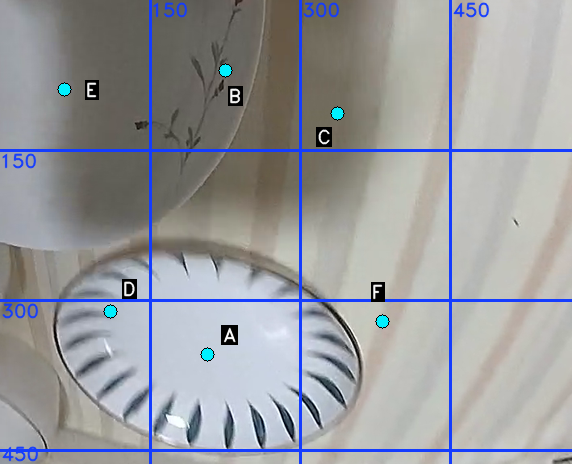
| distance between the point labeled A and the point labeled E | 20.2 cm. |
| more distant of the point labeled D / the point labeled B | The point labeled D. |
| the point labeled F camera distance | 28.3 cm. |
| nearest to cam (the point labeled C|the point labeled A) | The point labeled C. |
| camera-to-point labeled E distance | 15.4 cm. |
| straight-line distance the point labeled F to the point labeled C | 13.0 cm. |
